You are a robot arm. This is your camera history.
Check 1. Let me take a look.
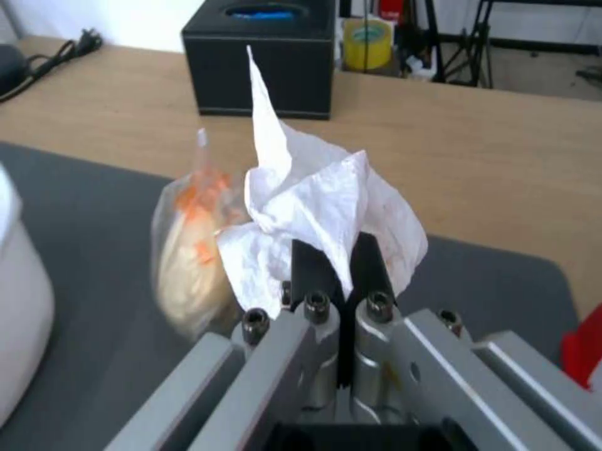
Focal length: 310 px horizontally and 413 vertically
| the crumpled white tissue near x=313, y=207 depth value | 5 inches. |
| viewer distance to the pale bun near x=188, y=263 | 9 inches. |
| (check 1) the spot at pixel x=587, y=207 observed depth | 14 inches. |
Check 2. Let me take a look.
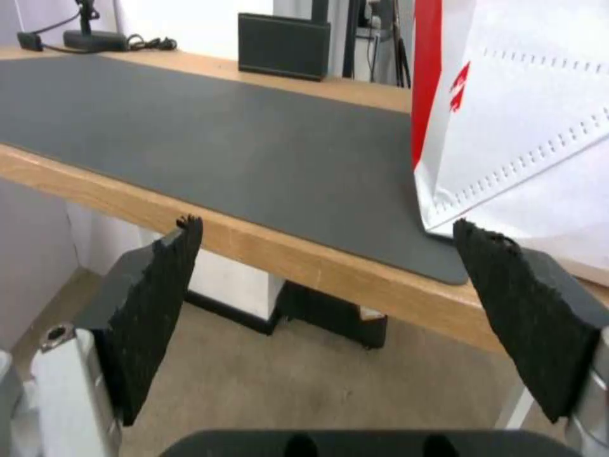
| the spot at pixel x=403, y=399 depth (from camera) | 46 inches. |
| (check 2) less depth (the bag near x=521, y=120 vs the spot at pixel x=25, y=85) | The bag near x=521, y=120. |
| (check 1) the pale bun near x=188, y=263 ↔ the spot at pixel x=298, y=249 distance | 6 inches. |
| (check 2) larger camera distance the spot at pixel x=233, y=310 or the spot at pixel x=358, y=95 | The spot at pixel x=233, y=310. |
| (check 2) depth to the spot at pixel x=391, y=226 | 10 inches. |
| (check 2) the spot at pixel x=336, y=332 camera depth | 53 inches. |
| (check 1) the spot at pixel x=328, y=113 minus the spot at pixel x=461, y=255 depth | 5 inches. |
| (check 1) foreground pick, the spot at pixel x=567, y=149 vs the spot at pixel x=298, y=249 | The spot at pixel x=298, y=249. |
